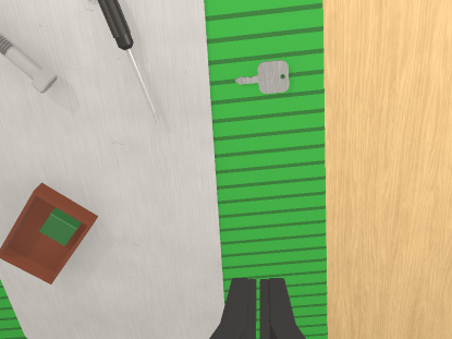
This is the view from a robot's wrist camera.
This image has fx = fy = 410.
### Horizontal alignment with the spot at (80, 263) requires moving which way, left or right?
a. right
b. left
b.

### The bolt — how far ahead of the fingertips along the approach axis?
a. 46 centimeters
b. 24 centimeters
b.

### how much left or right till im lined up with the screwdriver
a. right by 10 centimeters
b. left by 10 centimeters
b.

